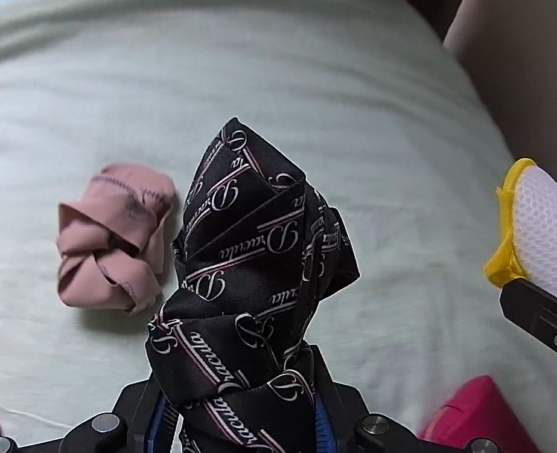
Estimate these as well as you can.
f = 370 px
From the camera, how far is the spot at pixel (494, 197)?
roughly 32.0 centimeters

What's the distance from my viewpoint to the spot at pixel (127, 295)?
roughly 20.6 centimeters

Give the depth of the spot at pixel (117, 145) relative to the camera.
roughly 28.4 centimeters

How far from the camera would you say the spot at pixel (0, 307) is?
roughly 20.5 centimeters

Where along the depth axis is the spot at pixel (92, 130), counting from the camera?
roughly 28.8 centimeters

